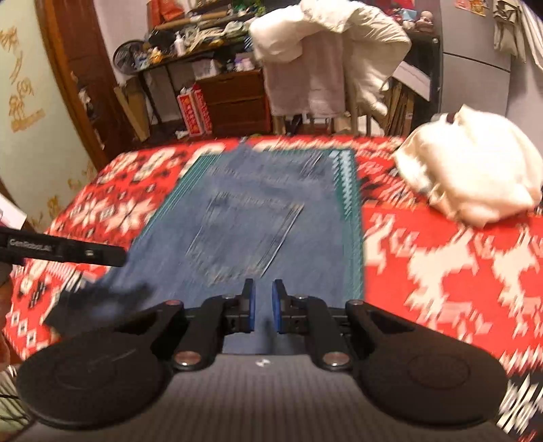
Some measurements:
What is the depth value of the spot at (444, 223)?
A. 0.249 meters B. 1.367 meters C. 0.775 meters D. 0.440 meters
A
Check whether the distance from the camera to the spot at (214, 271) exceeds 0.1 meters.
A. Yes B. No
A
does the camera sit more than 0.6 meters from the spot at (260, 15)
A. No B. Yes
B
Along the viewing direction, how far away is the spot at (439, 217)?
A. 0.137 meters B. 0.258 meters
B
How far is it from the spot at (390, 322) over to the spot at (444, 223)?
A. 0.393 meters B. 0.255 meters C. 0.166 meters
B
The spot at (260, 15) to the spot at (439, 217), how far?
A. 2.992 meters B. 0.966 meters C. 1.700 meters
C
